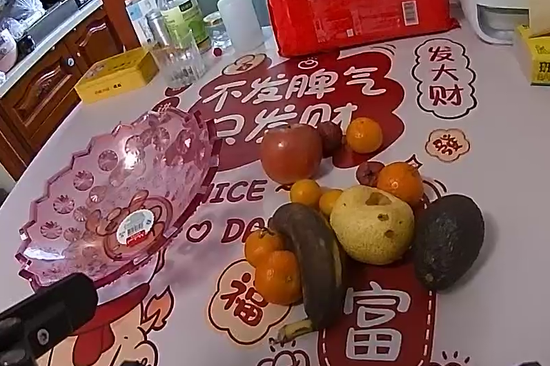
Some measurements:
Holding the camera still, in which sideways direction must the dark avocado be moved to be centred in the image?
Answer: Left.
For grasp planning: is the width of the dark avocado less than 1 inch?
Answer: Nope.
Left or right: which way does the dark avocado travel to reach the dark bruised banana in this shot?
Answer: Left.
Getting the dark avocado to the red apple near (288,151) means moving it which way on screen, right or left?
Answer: Left.
